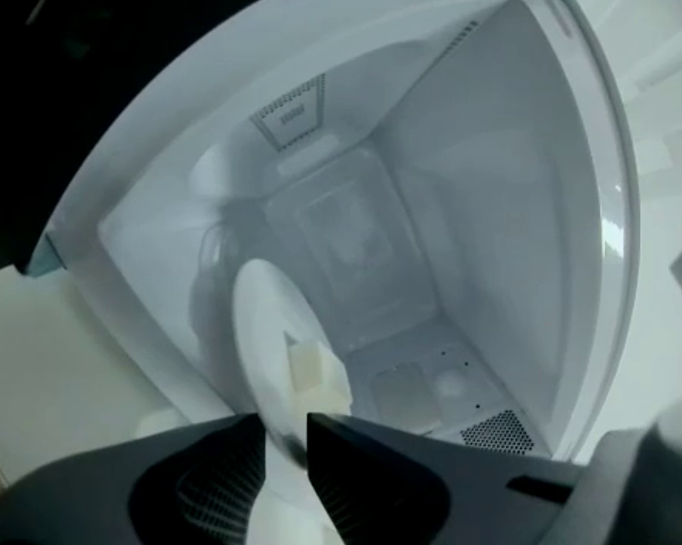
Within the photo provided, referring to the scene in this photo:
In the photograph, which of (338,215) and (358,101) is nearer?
(358,101)

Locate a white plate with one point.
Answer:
(259,318)

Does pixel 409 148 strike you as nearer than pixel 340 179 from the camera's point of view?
Yes

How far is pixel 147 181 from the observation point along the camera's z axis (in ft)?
0.189

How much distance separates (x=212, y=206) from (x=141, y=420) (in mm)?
140

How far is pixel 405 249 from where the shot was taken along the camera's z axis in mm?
328

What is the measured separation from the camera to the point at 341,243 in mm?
313

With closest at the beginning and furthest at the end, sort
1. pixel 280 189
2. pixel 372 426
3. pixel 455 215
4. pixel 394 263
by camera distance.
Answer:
pixel 372 426, pixel 455 215, pixel 280 189, pixel 394 263

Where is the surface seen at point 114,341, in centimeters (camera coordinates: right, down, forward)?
(-10.1, 3.0, 7.1)

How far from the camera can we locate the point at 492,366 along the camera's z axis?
0.230 metres

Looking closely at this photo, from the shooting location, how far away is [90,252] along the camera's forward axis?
2.17 inches

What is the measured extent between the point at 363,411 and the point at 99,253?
0.924ft

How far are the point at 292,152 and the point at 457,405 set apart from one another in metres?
0.313

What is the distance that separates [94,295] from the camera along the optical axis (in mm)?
59

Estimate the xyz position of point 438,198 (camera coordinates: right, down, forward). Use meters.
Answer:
(0.096, -0.072, 0.226)

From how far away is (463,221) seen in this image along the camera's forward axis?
208mm

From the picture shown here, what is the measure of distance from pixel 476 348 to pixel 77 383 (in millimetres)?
351

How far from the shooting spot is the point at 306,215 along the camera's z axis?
295 millimetres
